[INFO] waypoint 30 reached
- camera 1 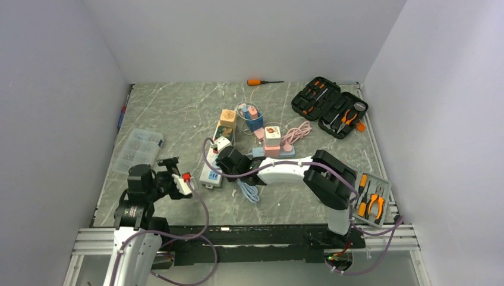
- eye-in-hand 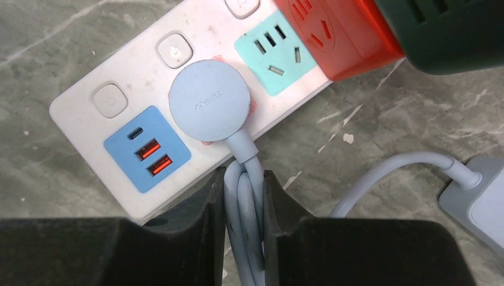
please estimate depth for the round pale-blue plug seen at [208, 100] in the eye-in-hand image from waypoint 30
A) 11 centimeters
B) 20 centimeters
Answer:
A) 11 centimeters
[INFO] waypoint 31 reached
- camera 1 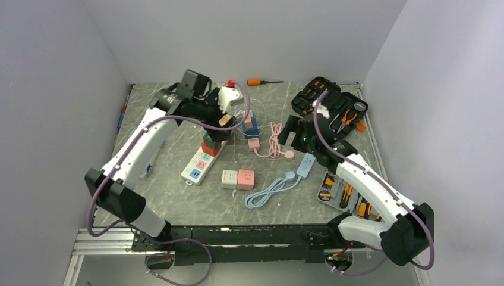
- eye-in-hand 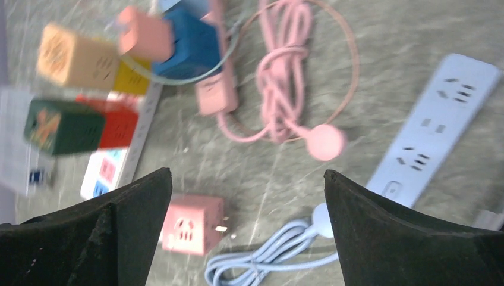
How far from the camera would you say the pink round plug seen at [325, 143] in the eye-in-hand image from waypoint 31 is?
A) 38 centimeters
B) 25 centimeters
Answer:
B) 25 centimeters
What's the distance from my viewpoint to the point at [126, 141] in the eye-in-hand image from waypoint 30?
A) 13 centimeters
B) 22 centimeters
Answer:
A) 13 centimeters
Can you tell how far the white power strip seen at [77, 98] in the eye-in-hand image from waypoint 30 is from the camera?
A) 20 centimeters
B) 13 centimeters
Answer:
B) 13 centimeters
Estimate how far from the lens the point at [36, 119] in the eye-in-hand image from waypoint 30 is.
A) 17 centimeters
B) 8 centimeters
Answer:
A) 17 centimeters
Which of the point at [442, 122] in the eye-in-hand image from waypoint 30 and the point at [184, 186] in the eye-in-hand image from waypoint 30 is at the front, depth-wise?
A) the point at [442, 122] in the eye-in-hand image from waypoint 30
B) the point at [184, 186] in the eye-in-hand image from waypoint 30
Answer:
B) the point at [184, 186] in the eye-in-hand image from waypoint 30
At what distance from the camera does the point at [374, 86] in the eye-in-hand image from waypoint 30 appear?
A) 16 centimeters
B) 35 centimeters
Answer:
A) 16 centimeters
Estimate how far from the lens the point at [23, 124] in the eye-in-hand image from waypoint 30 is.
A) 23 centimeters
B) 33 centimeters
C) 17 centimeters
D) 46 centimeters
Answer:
C) 17 centimeters
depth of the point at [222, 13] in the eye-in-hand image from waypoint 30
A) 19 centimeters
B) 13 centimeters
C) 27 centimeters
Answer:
B) 13 centimeters
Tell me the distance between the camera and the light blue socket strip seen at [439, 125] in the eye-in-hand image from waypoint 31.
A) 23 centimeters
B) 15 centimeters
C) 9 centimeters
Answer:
A) 23 centimeters
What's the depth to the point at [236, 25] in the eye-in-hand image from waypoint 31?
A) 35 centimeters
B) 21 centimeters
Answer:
A) 35 centimeters
